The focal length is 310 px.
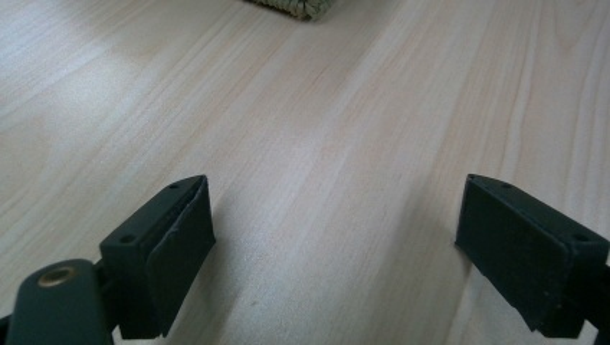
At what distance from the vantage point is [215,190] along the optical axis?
0.11m

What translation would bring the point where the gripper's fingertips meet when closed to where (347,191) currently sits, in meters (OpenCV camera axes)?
(0.006, 0.000, 0.000)

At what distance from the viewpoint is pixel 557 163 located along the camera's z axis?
120 mm

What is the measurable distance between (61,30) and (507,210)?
0.20 m

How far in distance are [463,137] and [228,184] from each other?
9.5 cm

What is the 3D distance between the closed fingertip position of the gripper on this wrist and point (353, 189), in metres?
0.008

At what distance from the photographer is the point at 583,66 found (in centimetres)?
14.4

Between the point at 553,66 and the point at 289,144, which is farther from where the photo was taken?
the point at 553,66

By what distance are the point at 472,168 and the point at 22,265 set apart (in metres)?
0.16

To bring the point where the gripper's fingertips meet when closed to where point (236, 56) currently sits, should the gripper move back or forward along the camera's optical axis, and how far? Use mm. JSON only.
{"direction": "forward", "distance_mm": 31}

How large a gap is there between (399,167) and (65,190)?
12.2 cm

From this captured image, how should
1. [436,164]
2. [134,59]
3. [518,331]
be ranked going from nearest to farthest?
[518,331] → [436,164] → [134,59]

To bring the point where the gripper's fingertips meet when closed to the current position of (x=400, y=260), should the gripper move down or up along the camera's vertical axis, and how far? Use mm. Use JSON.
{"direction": "down", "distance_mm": 22}

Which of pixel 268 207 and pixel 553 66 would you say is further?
pixel 553 66

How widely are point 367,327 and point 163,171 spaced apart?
0.289 feet

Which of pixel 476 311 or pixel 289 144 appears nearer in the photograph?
pixel 476 311

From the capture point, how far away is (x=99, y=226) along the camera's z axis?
10.5cm

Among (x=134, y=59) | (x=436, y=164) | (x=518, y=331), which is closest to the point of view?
(x=518, y=331)

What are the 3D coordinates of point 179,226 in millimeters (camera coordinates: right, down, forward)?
(-29, 12, 72)

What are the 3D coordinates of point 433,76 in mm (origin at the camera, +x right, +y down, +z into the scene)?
(59, -44, 142)

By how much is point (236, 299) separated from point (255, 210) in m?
0.03

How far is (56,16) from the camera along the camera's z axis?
0.506 ft

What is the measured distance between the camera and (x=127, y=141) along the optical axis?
0.12 m

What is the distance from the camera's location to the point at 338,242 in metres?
0.10

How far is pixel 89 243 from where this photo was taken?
10.2cm

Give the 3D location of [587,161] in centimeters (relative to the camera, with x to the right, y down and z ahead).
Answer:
(11.0, -0.4, 12.0)

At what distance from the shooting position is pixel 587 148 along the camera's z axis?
0.404 ft
